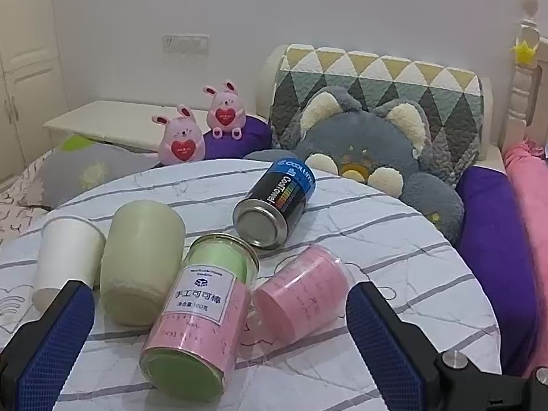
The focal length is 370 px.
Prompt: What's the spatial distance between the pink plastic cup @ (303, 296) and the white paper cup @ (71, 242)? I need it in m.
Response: 0.218 m

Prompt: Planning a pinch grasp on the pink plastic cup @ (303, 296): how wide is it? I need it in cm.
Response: 8.0 cm

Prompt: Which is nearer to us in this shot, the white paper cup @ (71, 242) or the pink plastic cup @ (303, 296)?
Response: the pink plastic cup

